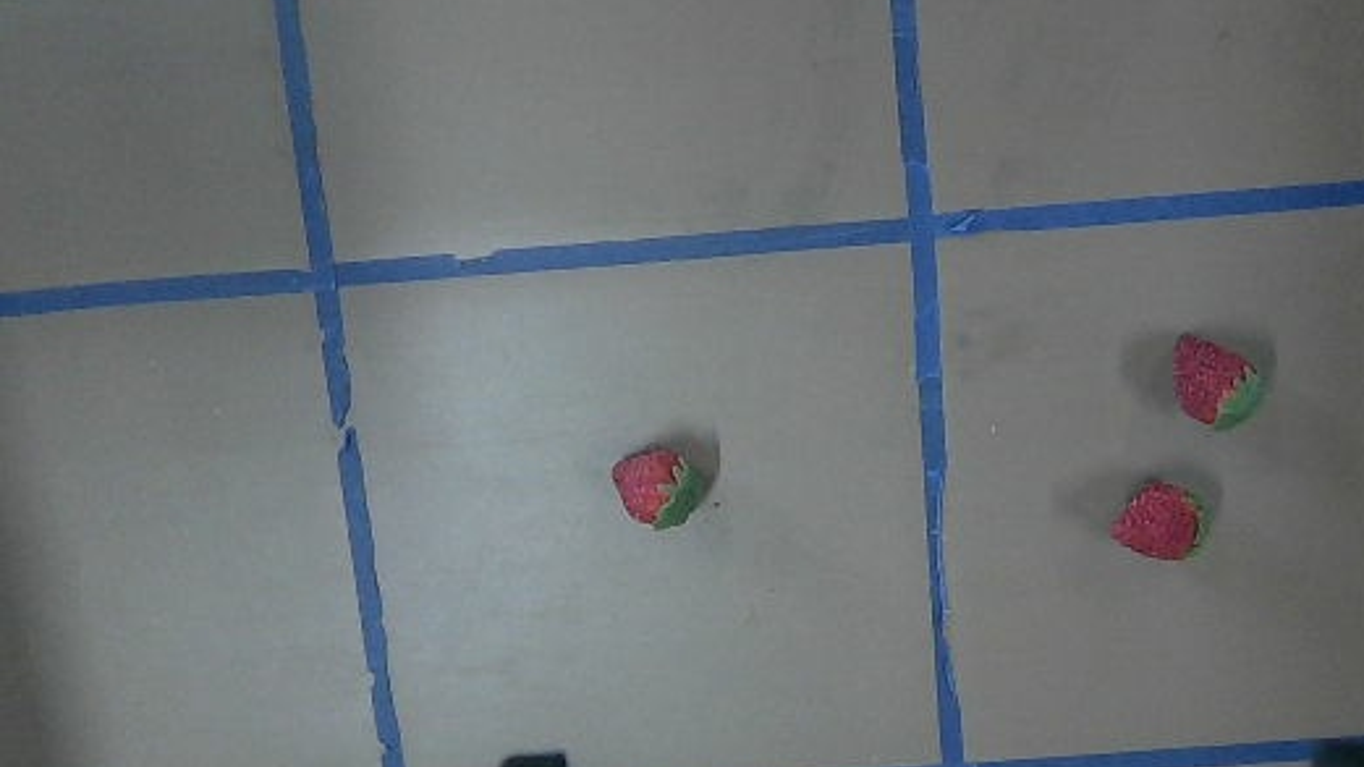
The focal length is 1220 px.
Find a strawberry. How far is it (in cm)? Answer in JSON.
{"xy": [1218, 386], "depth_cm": 46.8}
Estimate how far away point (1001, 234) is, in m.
0.491
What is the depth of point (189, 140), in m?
0.486
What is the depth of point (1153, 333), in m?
0.497
